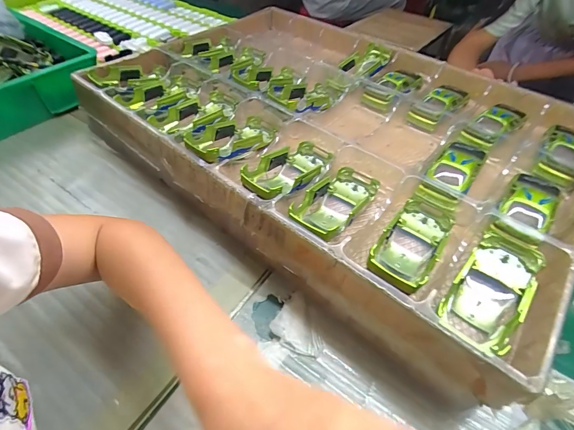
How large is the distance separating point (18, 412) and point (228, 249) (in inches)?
8.96

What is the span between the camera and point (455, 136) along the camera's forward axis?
0.465m

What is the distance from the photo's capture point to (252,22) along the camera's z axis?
0.689 metres

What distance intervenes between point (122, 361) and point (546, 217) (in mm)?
450

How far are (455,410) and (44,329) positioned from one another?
393 millimetres

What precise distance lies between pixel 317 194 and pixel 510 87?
0.392 metres

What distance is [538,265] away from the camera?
0.998 ft

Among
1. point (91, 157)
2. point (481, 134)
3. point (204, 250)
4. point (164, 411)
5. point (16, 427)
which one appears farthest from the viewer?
point (91, 157)

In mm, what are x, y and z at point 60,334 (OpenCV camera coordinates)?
(-226, 119, 316)

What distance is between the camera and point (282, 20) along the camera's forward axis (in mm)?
690

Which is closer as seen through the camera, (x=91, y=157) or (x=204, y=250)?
(x=204, y=250)

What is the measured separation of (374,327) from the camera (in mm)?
289

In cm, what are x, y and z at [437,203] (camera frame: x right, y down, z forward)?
(17.1, -1.3, 36.9)

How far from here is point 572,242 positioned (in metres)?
0.307

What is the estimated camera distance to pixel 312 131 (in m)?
0.443

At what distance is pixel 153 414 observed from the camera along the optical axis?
0.277m

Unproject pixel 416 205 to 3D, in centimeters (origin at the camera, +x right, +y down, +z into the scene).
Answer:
(14.6, -1.1, 36.6)

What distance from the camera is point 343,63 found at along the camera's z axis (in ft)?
1.864

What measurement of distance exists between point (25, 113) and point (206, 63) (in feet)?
1.052

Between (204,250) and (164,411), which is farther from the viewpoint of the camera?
(204,250)

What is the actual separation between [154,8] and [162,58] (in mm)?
462

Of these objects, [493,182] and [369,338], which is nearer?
[369,338]

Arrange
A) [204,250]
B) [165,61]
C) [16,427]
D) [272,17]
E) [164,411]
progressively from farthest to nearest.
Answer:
[272,17] > [165,61] > [204,250] > [164,411] > [16,427]
